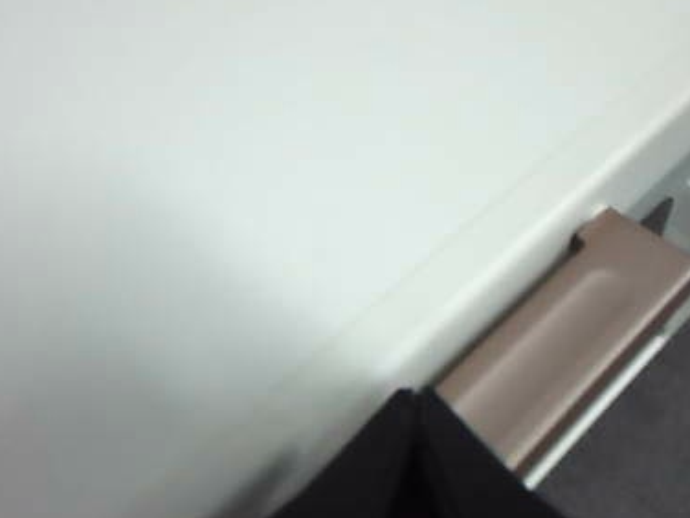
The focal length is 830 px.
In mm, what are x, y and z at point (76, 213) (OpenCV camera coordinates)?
(-59, -10, 190)

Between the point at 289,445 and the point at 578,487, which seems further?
the point at 578,487

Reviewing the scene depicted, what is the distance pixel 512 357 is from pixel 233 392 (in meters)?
0.058

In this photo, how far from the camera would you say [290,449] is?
0.154 m

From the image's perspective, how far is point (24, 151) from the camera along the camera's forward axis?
0.203 m

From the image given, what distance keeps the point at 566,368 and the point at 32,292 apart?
0.111m

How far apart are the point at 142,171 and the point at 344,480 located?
0.383 feet

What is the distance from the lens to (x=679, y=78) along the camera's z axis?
19.9 centimetres

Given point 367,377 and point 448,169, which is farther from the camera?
point 448,169

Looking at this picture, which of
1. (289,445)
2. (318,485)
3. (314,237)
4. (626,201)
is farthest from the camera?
(626,201)

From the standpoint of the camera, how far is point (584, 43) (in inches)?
8.22

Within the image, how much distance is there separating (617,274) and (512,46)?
67 millimetres

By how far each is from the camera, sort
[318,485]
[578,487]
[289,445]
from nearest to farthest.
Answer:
1. [318,485]
2. [289,445]
3. [578,487]

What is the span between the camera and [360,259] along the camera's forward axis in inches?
6.89

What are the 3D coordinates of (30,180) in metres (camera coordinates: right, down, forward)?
(-0.071, -0.018, 0.197)

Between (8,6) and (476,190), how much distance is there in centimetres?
14.3

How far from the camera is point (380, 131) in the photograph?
197 mm

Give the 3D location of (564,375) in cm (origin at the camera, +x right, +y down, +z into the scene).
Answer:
(4.5, 2.4, 16.9)

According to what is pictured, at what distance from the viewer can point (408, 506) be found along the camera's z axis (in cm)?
11.0

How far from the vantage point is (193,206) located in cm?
18.8

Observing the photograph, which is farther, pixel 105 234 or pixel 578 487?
pixel 578 487

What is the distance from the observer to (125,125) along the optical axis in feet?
0.674

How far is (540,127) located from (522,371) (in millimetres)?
59
